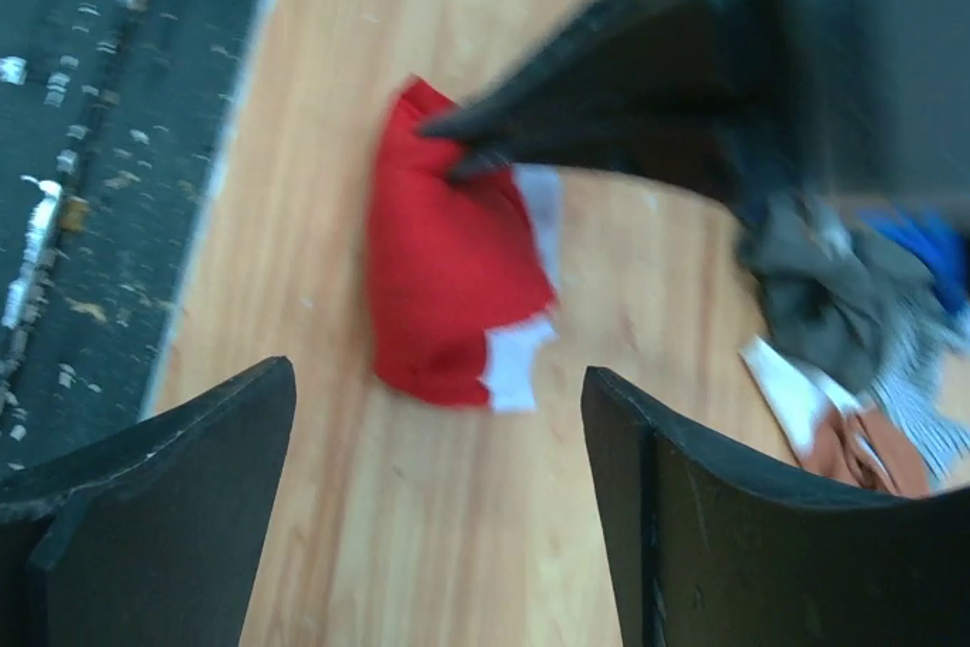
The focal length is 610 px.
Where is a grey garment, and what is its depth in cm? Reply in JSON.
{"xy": [829, 294], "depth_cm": 34.6}
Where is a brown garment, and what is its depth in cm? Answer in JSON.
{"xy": [887, 469], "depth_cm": 38.4}
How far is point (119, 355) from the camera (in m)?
0.19
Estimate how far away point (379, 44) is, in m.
0.24
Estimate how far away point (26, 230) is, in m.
0.17
